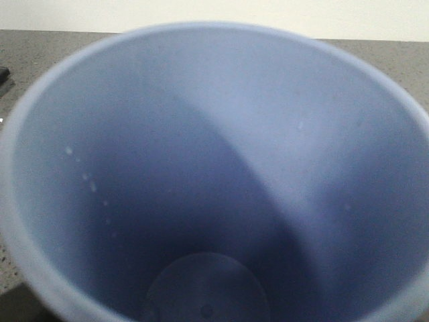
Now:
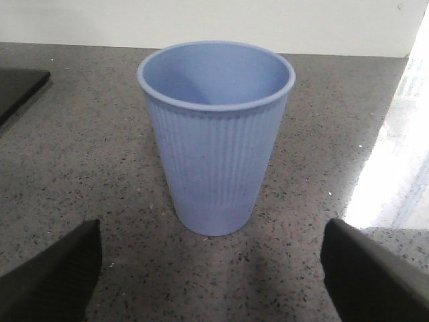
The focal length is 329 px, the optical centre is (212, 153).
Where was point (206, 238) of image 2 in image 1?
out of view
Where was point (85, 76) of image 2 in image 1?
hidden
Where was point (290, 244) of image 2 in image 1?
out of view
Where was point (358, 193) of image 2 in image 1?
out of view
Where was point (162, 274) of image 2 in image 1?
out of view
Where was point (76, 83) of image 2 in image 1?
hidden
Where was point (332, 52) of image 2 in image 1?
[384, 38]
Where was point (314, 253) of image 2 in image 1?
out of view
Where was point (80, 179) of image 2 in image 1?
hidden
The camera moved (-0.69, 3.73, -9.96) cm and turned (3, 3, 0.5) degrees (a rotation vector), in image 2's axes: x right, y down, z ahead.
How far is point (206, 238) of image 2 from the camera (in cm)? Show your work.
Match in image 1: out of view, so can't triangulate
Depth ≈ 22.0 cm
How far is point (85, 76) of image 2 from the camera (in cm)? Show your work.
Match in image 1: hidden, so can't triangulate
Depth ≈ 40.5 cm
